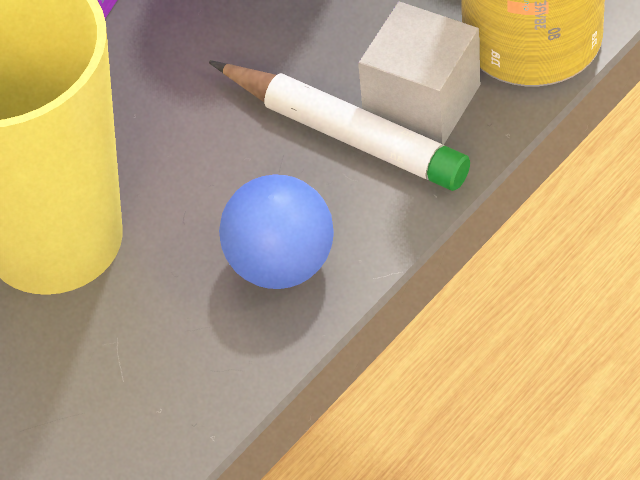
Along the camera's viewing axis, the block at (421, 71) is seven hundred seventy-one millimetres out.
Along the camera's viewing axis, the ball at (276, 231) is seven hundred thirty millimetres out.
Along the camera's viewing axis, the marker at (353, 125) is seven hundred eighty-four millimetres out.
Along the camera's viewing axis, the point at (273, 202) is seven hundred thirty-two millimetres out.
